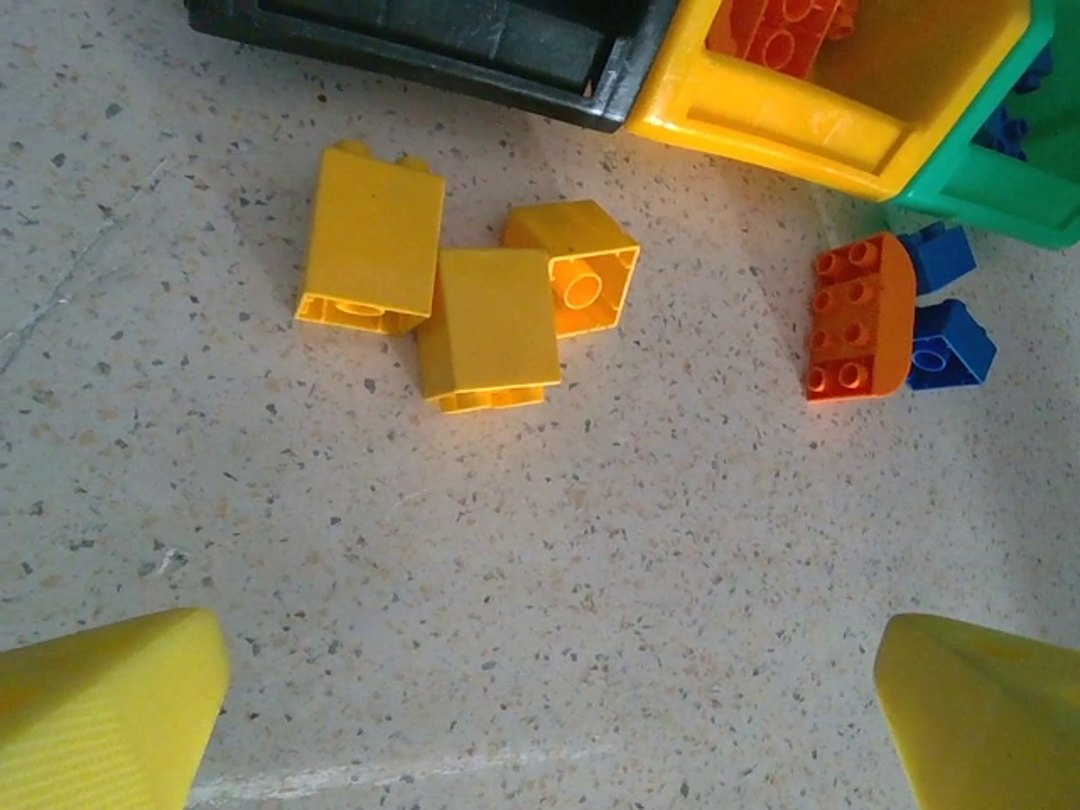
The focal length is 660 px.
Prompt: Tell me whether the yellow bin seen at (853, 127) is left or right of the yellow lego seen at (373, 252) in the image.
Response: Right

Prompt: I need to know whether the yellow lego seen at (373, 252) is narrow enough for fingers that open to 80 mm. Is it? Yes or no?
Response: Yes

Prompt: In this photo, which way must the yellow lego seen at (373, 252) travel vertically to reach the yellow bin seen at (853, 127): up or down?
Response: Up

